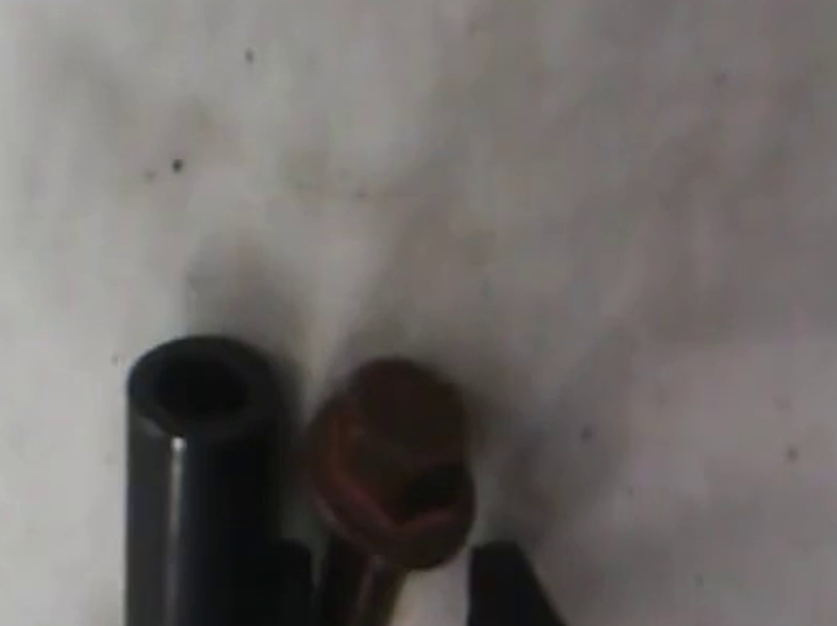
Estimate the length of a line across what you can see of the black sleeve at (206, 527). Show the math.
Physical size ~ 1.4 cm
Endpoints: (125, 527), (278, 527)
Size in pixels = 278 - 125 = 153 px
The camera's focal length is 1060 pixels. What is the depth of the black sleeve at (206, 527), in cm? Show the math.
Distance from the camera = focal length * physical size / size in pixels = 1060 * 1.4 / 153 = 9.7 cm
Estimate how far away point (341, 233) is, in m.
0.102
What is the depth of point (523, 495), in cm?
10.9
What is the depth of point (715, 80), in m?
0.089
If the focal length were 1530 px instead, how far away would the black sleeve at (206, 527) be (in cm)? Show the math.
Distance from the camera = focal length * physical size / size in pixels = 1530 * 1.4 / 153 = 14.0 cm
